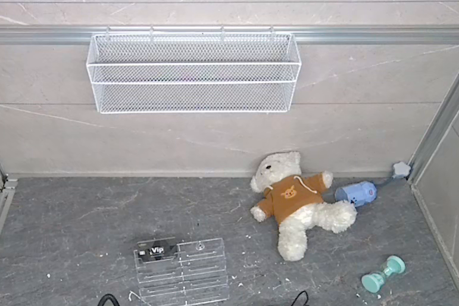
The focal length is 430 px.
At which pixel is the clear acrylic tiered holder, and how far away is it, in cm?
(181, 272), 96.9 cm
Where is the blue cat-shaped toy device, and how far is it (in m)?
(361, 194), 1.138 m
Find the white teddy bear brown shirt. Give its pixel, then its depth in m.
(295, 201), 1.065 m
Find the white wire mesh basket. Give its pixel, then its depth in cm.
(242, 78), 95.6 cm
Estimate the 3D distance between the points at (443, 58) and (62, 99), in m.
0.901
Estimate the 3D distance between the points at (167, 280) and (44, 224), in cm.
37.1
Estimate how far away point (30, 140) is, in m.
1.184
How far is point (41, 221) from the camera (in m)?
1.136
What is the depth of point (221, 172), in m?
1.266
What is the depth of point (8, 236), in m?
1.101
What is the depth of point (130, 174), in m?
1.251
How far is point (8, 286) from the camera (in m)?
1.011
